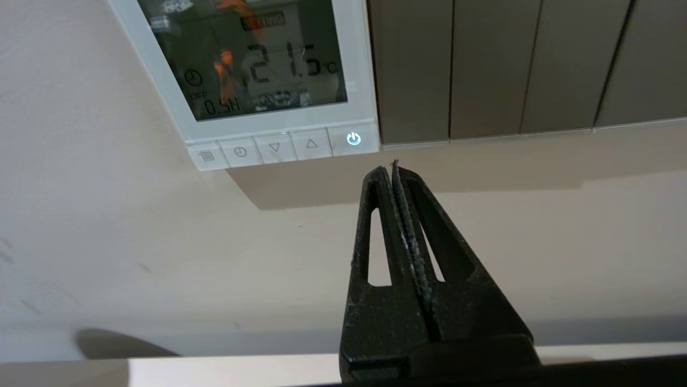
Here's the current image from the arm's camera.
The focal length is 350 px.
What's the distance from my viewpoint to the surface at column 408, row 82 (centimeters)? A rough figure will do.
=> 12 cm
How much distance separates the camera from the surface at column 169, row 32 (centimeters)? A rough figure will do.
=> 11 cm
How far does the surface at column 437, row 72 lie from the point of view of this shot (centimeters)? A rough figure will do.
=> 12 cm
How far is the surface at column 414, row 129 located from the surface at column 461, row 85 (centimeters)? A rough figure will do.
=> 2 cm
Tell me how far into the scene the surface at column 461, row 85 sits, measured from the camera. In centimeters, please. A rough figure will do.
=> 12 cm
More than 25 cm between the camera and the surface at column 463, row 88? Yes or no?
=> no
